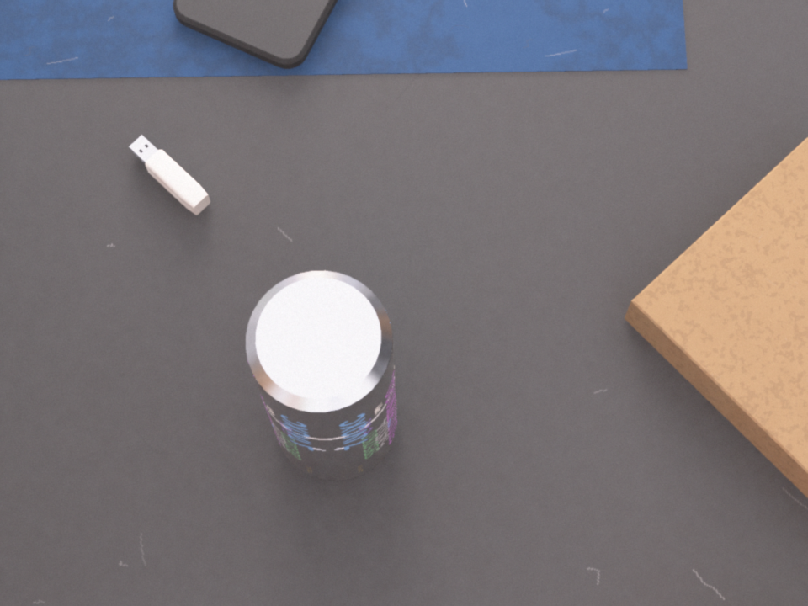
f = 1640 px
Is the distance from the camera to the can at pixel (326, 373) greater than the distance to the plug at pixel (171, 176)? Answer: No
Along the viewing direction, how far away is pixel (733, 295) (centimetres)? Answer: 70.2
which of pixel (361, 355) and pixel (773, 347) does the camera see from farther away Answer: pixel (773, 347)
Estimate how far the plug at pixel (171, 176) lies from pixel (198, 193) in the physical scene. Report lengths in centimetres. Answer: 1.5
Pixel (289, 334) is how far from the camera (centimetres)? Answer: 58.8
